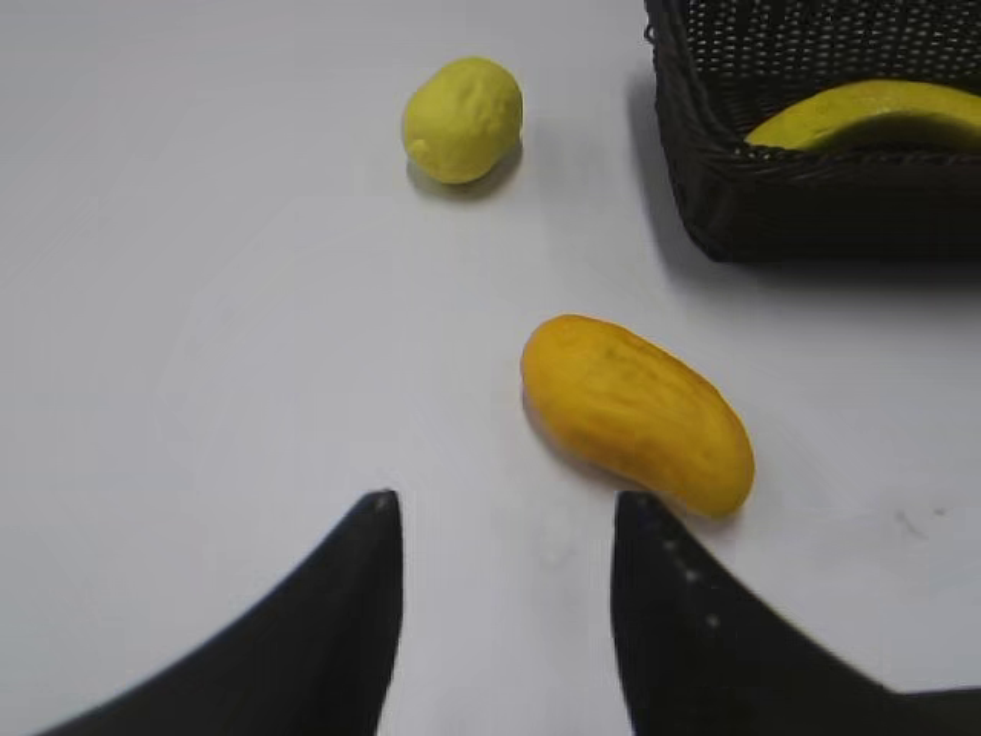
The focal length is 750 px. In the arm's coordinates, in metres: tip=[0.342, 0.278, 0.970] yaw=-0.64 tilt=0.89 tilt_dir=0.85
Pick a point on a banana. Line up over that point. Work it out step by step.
Banana: pixel (866, 115)
Where the gripper would land: (443, 699)
Gap right in the picture ≈ 0.229 m
Gap up in the picture ≈ 0.310 m
Picture right, in the arm's axes = (cos(yaw), sin(yaw)) = (cos(-0.64), sin(-0.64)) = (0.802, -0.597)
Picture up, in the arm's axes = (-sin(yaw), cos(yaw)) = (0.597, 0.802)
Move = gap right × picture right + gap up × picture up = 0.229 × (0.802, -0.597) + 0.310 × (0.597, 0.802) = (0.369, 0.112) m
Target = tip + move = (0.342, 0.278) + (0.369, 0.112) = (0.711, 0.390) m
Distance to move = √(0.369² + 0.112²) = 0.386 m
Lined up to begin with (within 0.02 m)? 0.386 ≥ 0.02, so no
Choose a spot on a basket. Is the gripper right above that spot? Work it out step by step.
Basket: pixel (828, 200)
Where the gripper would land: (443, 699)
Gap right in the picture ≈ 0.175 m
Gap up in the picture ≈ 0.220 m
Picture right, in the arm's axes = (cos(yaw), sin(yaw)) = (cos(-0.64), sin(-0.64)) = (0.802, -0.597)
Picture up, in the arm's axes = (-sin(yaw), cos(yaw)) = (0.597, 0.802)
Move = gap right × picture right + gap up × picture up = 0.175 × (0.802, -0.597) + 0.220 × (0.597, 0.802) = (0.272, 0.072) m
Target = tip + move = (0.342, 0.278) + (0.272, 0.072) = (0.614, 0.350) m
Distance to move = √(0.272² + 0.072²) = 0.281 m
Lined up (within 0.02 m)? 0.281 ≥ 0.02, so no
